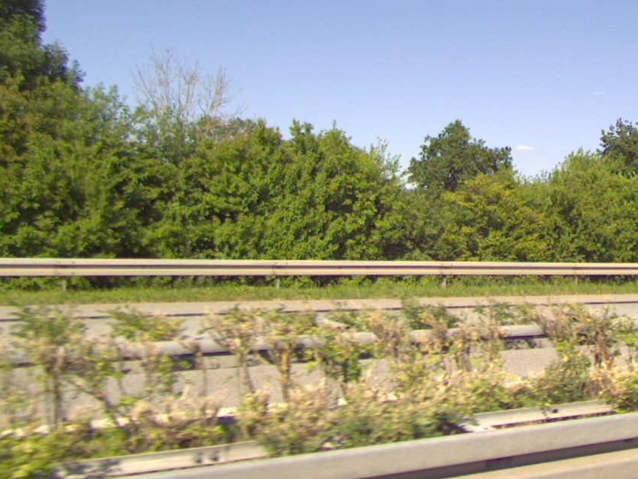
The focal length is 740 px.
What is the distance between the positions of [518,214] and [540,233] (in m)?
1.87

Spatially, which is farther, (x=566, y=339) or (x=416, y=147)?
(x=416, y=147)

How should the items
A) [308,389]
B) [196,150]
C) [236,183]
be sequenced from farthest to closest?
1. [196,150]
2. [236,183]
3. [308,389]

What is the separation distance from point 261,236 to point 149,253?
256 cm

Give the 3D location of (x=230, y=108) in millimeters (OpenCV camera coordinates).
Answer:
(-3258, -4848, 29974)

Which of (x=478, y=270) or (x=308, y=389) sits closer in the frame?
(x=308, y=389)

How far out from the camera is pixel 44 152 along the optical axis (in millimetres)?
16876

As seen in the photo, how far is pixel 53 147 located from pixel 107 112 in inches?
91.7

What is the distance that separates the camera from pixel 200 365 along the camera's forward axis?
153 inches

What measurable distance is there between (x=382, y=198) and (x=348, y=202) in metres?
1.03

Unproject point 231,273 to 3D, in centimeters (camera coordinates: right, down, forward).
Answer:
(-206, 82, 1925)

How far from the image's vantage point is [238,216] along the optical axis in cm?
1817

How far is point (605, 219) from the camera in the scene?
890 inches

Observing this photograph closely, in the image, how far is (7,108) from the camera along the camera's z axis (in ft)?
61.6

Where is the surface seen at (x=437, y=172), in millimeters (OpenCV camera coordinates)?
(8471, -4568, 52619)

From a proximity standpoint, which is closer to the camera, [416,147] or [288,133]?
[288,133]

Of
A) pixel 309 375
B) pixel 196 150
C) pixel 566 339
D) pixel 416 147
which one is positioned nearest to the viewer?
pixel 566 339

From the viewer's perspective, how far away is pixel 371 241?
2074 centimetres

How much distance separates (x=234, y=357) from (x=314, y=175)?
49.6 ft

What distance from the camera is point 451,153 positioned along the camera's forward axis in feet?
166

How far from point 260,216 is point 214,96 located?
11216 mm

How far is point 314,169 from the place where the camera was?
63.6ft

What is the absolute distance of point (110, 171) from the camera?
1784cm
